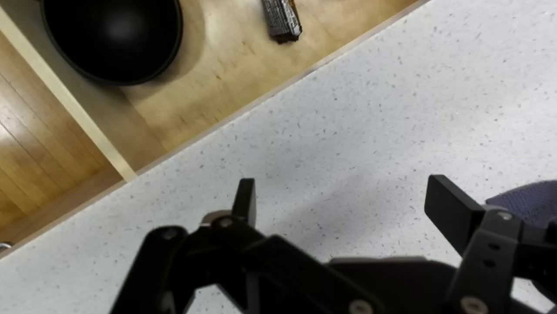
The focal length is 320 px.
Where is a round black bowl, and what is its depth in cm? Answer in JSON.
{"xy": [115, 36], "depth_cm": 33.2}
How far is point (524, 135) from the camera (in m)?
0.244
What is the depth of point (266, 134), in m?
0.231
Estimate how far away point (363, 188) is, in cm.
24.9
